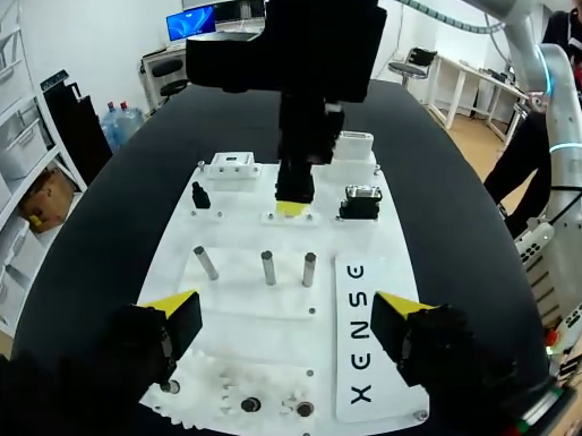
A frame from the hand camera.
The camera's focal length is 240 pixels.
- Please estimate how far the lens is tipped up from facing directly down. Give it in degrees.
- 42 degrees
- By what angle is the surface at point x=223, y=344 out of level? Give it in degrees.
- 1 degree
